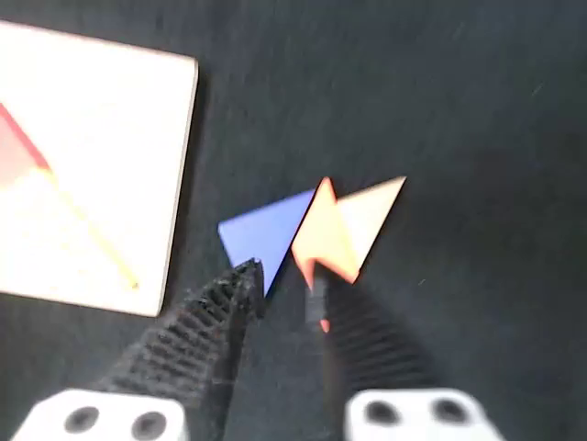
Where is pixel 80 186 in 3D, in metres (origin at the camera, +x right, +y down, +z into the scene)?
(-0.099, -0.014, 0.200)

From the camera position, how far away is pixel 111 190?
0.658 feet

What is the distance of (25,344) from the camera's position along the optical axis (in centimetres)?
20.7

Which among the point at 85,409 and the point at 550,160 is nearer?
the point at 85,409

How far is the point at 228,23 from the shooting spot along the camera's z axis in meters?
0.197

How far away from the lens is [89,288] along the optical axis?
0.203m

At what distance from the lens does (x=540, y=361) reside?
0.729ft

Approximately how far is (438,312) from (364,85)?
12.1cm

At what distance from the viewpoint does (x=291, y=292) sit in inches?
8.30

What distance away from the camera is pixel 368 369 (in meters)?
0.088

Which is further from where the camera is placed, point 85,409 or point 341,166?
point 341,166

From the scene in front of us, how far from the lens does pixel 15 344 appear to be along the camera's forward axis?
20.6cm

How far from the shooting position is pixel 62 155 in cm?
19.8

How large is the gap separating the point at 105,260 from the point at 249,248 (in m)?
0.070

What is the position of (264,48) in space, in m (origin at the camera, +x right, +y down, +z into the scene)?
(-0.011, -0.079, 0.199)

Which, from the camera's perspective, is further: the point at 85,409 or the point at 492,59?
the point at 492,59

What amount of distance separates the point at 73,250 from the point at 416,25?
0.649ft

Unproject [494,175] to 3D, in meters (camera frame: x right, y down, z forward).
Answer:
(0.104, -0.019, 0.211)

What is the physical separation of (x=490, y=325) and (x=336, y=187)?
109mm

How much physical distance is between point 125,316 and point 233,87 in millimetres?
124

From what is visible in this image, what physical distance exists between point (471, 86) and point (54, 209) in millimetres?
211
